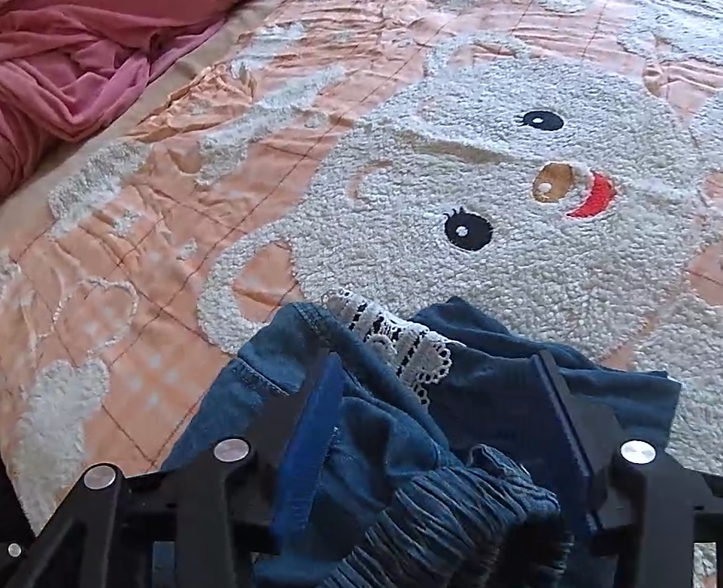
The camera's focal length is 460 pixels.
Query: Where along the depth axis is the spot at (644, 301), counting from the camera?
Options: 44 mm | 94 mm | 416 mm | 197 mm
Result: 197 mm
Query: what is distance between the spot at (50, 290) and the spot at (596, 126)
Options: 463 mm | 222 mm | 107 mm
Result: 463 mm
Query: Who's farther from the camera here, the spot at (596, 126) or the spot at (609, 297)?
Options: the spot at (609, 297) | the spot at (596, 126)
Result: the spot at (596, 126)
Query: Given 700 mm, is the spot at (50, 290) nearer the camera than that?
Options: Yes | No
Result: Yes
